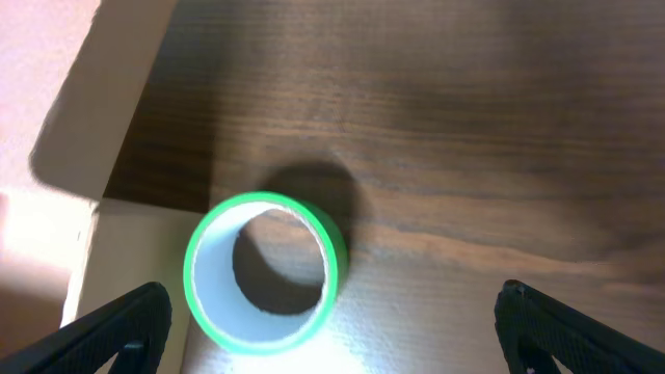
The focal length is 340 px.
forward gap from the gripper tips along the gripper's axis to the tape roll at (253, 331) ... 7 cm.
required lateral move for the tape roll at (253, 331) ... Left.
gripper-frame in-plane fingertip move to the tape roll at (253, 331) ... Left 5 cm, then down 9 cm.
